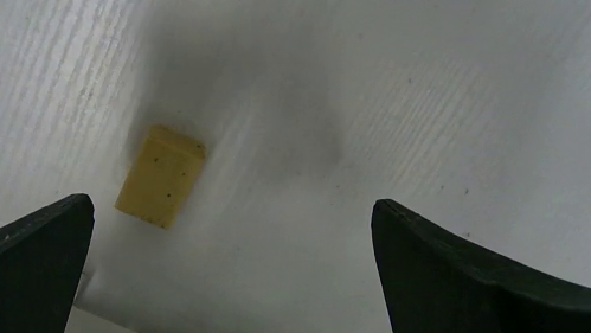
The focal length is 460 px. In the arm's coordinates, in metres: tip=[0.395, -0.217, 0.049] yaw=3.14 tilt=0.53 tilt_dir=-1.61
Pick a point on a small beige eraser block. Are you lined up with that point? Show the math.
Small beige eraser block: at (162, 175)
Where the gripper would land: (230, 178)
Gap right in the image ≈ -0.024 m
Gap up in the image ≈ 0.005 m
Image right, in the arm's axes = (cos(yaw), sin(yaw)) = (cos(3.14), sin(3.14)) = (-1.000, 0.002)
Image up, in the arm's axes = (-sin(yaw), cos(yaw)) = (-0.002, -1.000)
Move = gap right × image right + gap up × image up = -0.024 × (-1.000, 0.002) + 0.005 × (-0.002, -1.000) = (0.024, -0.005) m
Goal = tip + move = (0.395, -0.217) + (0.024, -0.005) = (0.419, -0.222) m
Distance to move = √(0.024² + (-0.005)²) = 0.025 m
Lined up (within 0.02 m)? 0.025 ≥ 0.02, so no
